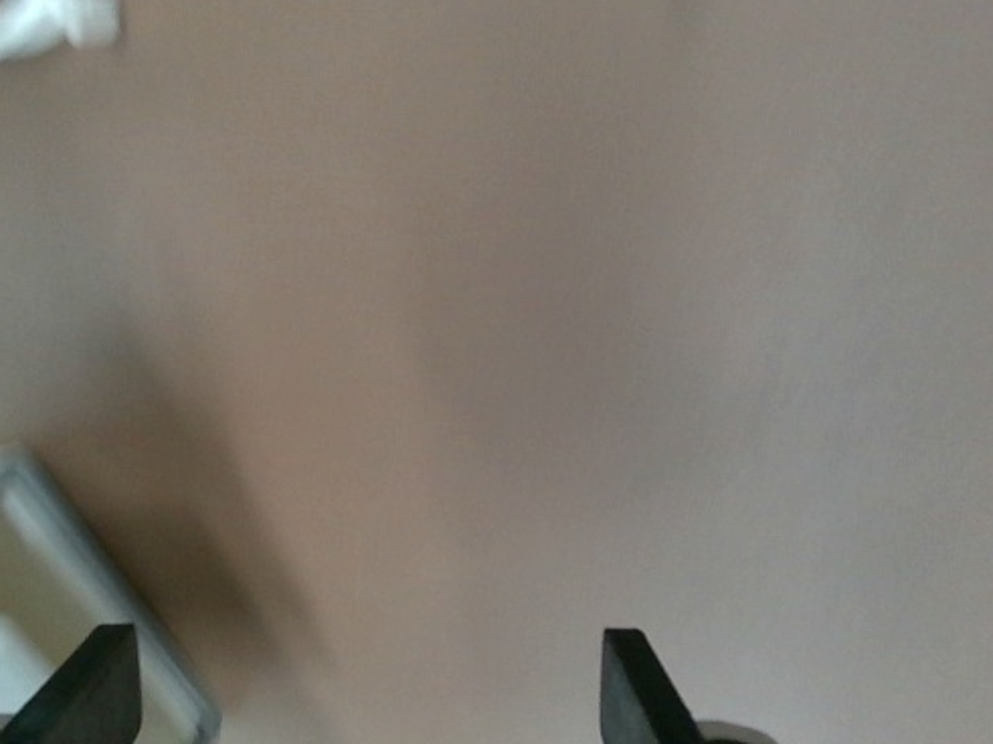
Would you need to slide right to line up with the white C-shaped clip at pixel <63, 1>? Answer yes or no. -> no
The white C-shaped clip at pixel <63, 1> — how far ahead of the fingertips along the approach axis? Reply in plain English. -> Approx. 0.174 m.
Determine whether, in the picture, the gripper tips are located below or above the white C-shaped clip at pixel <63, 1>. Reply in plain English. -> In the picture, the gripper tips are below the white C-shaped clip at pixel <63, 1>.
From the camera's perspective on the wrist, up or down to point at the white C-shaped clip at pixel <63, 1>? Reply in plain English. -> Up in the wrist-cam view.
